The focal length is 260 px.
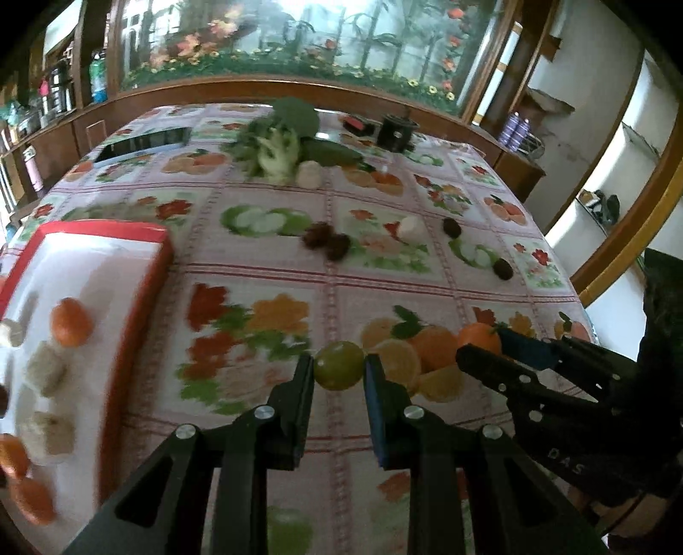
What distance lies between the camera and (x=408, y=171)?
14.55 inches

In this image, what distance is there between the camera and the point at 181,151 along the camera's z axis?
11.35 inches

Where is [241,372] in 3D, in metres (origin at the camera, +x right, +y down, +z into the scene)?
(-0.059, 0.049, 0.150)

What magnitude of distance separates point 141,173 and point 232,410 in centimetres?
31.7

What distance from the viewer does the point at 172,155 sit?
0.279 m

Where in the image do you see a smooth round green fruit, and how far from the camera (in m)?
(340, 370), 0.111 m

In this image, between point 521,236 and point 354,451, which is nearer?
point 354,451

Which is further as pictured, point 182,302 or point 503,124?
point 503,124

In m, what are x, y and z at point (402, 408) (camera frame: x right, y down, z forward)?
(0.022, 0.039, 0.081)

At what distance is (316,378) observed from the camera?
0.375 ft

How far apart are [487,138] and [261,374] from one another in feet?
4.862

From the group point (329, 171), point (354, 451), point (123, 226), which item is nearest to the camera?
point (354, 451)

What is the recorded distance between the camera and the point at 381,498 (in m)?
0.121

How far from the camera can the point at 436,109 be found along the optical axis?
3.307ft

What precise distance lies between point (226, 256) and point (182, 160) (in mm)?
203

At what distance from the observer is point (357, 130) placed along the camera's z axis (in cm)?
40.9

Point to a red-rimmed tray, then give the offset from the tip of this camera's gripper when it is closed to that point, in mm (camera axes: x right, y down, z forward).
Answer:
(141, 295), offset (-122, -34, 0)

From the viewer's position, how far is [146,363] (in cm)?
13.5

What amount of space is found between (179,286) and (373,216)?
20.1 centimetres
